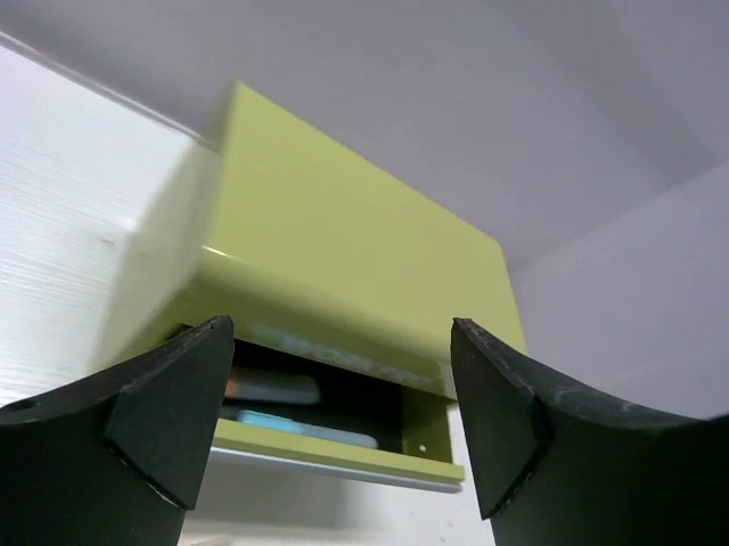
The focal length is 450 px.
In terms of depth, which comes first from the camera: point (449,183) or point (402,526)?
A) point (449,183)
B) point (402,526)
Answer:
B
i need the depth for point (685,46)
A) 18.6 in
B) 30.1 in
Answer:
A
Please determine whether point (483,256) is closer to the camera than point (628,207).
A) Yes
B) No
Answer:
A
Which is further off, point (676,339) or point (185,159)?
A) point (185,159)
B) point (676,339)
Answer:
B
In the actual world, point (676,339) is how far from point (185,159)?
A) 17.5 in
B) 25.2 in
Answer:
B
